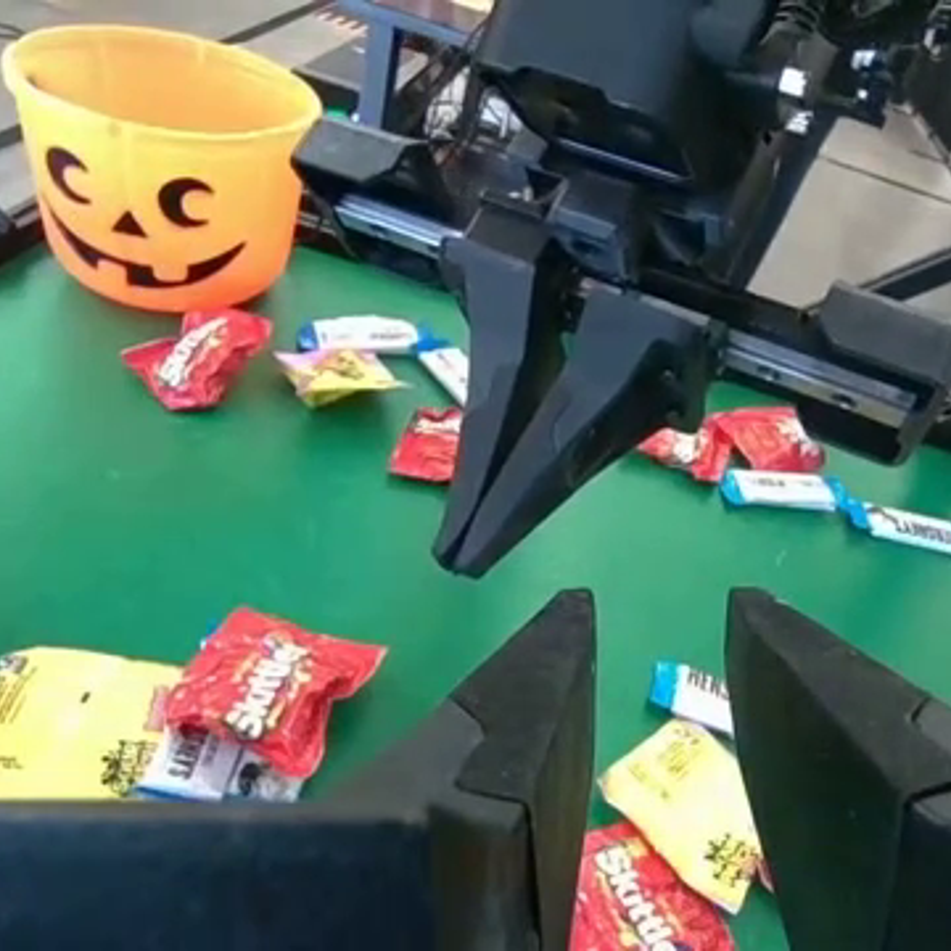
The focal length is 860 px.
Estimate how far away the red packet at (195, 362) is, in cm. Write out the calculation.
True span: about 7.8 cm
Edge pixels: (152, 388), (268, 320)
Span in pixels = sqrt((268 - 152)^2 + (388 - 320)^2) = 134 px
Depth = focal length * true span / span in pixels = 860 * 7.8 / 134 = 50.1 cm
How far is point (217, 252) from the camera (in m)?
0.537
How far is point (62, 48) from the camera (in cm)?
53.8
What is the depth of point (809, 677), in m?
0.079
